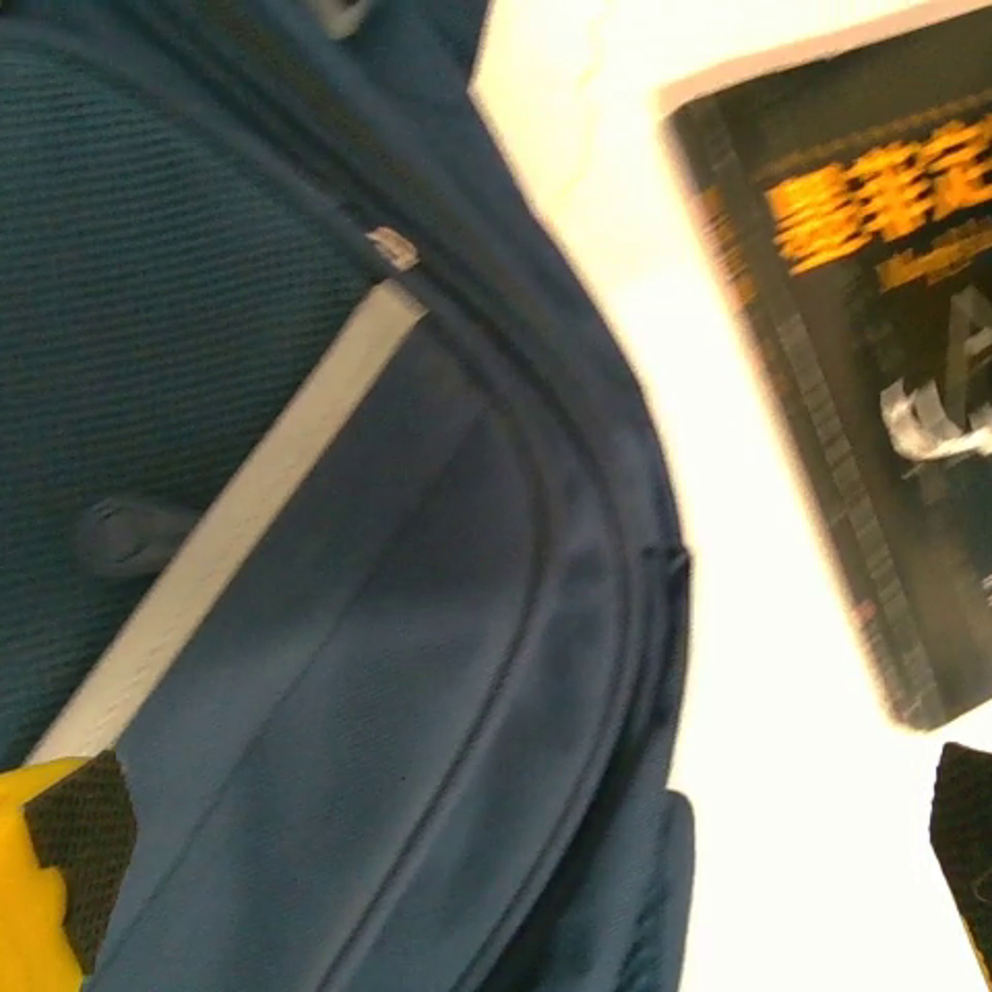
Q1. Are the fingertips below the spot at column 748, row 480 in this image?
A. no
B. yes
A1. B. yes

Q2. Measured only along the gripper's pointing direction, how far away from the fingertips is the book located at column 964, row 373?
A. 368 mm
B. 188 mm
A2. B. 188 mm

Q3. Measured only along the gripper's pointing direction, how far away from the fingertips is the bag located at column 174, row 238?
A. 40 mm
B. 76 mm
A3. B. 76 mm

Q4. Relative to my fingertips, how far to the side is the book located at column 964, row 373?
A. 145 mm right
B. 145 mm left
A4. A. 145 mm right

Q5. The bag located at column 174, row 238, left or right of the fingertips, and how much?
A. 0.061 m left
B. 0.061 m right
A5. A. 0.061 m left

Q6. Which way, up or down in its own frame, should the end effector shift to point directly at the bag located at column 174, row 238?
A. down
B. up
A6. B. up

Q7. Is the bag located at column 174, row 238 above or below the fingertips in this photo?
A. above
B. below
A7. A. above

